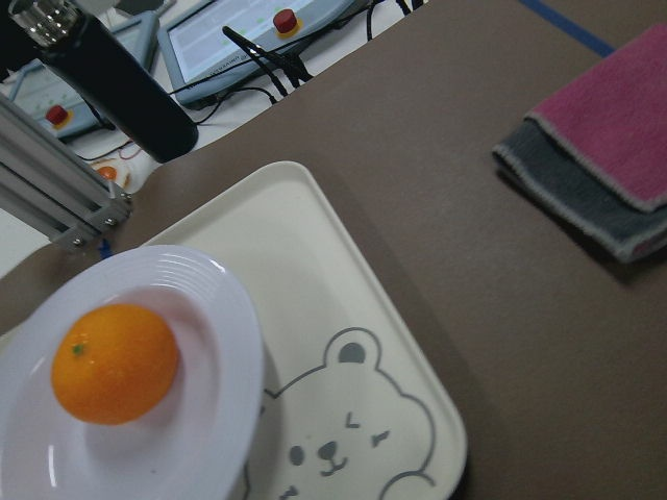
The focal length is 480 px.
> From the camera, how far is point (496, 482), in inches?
around 9.0in
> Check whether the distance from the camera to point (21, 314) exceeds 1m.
no
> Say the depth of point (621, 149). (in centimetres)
around 27.2cm
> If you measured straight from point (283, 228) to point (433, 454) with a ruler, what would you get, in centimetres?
around 19.0cm
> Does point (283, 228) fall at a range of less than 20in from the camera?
yes
